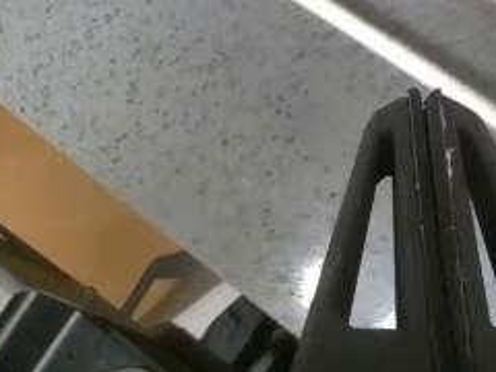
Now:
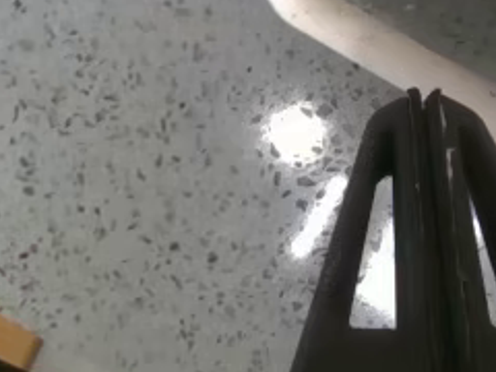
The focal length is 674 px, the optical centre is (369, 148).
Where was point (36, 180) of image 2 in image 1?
[135, 95]
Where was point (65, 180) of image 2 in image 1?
[151, 95]
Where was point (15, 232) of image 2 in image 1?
[117, 125]
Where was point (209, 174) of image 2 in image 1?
[231, 92]
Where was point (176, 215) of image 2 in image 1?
[209, 116]
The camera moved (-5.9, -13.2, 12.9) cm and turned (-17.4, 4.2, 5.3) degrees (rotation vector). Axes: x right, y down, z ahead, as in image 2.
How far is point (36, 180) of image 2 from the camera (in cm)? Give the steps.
Same point in image 1: (135, 95)
Lens distortion: small
Without the rotation = (135, 95) rotated by (17.4, -4.2, -5.3) degrees = (45, -100)
Shift in y = -100 - 180 = -280 px
Pixels from centre = -100 - 148 = -248 px
Depth = (focal length * move down - pixels from centre * move ahead) / shift = (674 * (-13.2) - (-248) * 12.9) / (-280) = (-8896.8 - (-3199.2)) / (-280) = -5697.6 / (-280) = 20.3 cm
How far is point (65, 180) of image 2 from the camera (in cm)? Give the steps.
Same point in image 1: (151, 95)
Lens distortion: small
Without the rotation = (151, 95) rotated by (17.4, -4.2, -5.3) degrees = (62, -102)
Shift in y = -102 - 180 = -282 px
Pixels from centre = -102 - 148 = -250 px
Depth = (focal length * move down - pixels from centre * move ahead) / shift = (674 * (-13.2) - (-250) * 12.9) / (-282) = (-8896.8 - (-3225)) / (-282) = -5671.8 / (-282) = 20.1 cm
